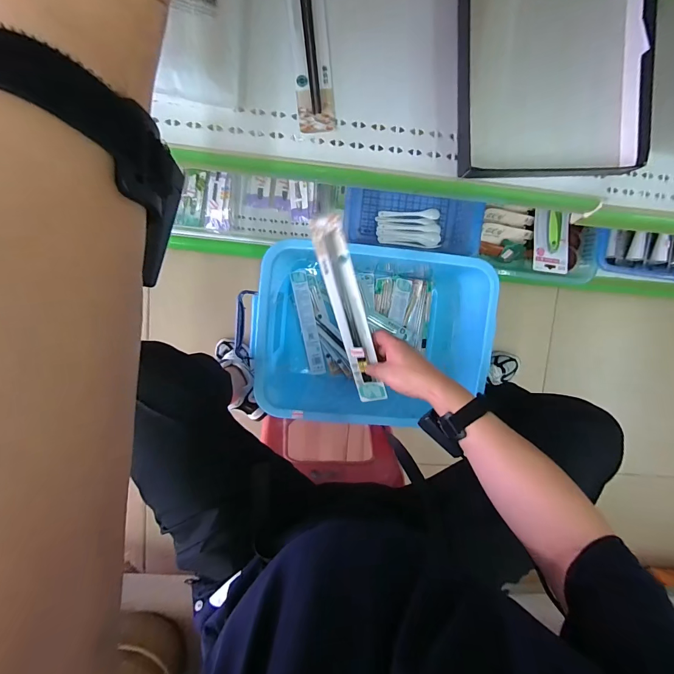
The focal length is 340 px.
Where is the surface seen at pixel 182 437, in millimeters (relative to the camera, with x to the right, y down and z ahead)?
(-212, 138, 471)

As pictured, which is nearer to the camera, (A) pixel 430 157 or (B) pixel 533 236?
(A) pixel 430 157

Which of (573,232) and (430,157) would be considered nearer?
(430,157)

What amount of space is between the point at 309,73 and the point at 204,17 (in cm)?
12.6

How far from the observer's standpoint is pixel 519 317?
3.561ft

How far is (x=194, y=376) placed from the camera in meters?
0.528

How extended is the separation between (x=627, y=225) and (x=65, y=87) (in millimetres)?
734

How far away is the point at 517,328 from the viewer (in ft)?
3.602

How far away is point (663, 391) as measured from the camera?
1.268 m

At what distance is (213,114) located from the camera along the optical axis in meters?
0.409

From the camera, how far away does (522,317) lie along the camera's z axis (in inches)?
42.70

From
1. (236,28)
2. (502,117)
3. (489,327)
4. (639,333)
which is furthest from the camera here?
(639,333)

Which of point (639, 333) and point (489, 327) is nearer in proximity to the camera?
point (489, 327)

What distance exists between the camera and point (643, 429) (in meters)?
1.359

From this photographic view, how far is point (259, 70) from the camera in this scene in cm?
41.2

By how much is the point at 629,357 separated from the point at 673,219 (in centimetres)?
110.6

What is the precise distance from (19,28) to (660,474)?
191.1 centimetres

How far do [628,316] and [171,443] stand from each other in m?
1.642

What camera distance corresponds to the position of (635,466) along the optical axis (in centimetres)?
138.9

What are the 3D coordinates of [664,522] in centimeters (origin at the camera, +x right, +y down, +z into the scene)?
(126.8, 71.7, 132.3)

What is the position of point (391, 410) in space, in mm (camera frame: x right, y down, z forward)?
(161, 218, 1009)

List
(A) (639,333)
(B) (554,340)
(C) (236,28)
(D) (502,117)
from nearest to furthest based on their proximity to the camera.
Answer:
(C) (236,28) → (D) (502,117) → (B) (554,340) → (A) (639,333)

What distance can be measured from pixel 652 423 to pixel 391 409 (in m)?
1.123
